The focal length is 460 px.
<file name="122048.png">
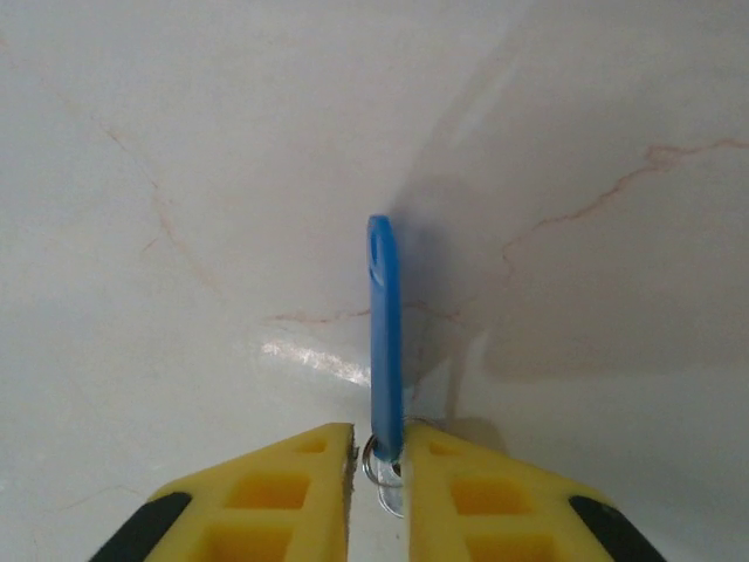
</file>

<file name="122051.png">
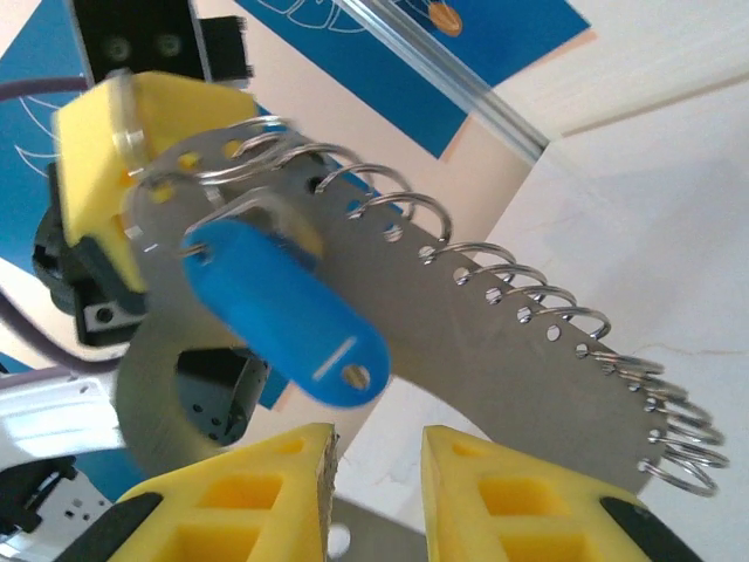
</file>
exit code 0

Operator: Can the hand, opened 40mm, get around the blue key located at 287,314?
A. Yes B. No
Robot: A. Yes
